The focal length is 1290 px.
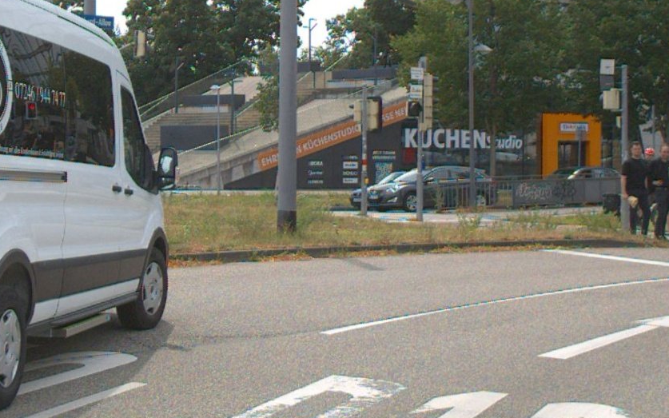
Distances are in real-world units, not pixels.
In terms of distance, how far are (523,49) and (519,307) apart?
3863cm

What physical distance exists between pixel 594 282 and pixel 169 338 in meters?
7.48

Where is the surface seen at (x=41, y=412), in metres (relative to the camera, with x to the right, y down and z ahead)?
(-1.77, 1.17, 7.77)

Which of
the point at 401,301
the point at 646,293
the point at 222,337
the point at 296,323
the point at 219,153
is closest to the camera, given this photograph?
the point at 222,337

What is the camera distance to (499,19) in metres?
51.6

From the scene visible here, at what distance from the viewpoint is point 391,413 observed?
26.7 feet

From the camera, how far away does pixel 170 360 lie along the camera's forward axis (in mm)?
9974

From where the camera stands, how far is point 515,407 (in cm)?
850

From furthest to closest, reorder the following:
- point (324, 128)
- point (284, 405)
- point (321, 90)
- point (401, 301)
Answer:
point (321, 90) → point (324, 128) → point (401, 301) → point (284, 405)

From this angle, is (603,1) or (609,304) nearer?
(609,304)

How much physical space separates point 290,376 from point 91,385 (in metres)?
1.47

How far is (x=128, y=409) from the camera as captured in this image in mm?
7958

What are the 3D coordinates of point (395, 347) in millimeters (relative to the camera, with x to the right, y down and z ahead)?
(499, 1100, 10975)

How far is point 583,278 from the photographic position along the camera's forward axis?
56.8ft

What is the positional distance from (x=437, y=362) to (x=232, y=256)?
7592 millimetres

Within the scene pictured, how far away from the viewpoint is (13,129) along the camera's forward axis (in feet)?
24.2

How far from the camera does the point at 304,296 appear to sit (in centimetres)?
1421

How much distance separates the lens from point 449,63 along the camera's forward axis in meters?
51.3

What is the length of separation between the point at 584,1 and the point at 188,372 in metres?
52.7

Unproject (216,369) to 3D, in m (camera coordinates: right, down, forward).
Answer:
(-0.87, 1.13, 9.53)

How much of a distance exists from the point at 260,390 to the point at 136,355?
5.56 feet

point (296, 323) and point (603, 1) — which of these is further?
point (603, 1)

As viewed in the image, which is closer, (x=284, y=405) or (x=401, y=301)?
(x=284, y=405)
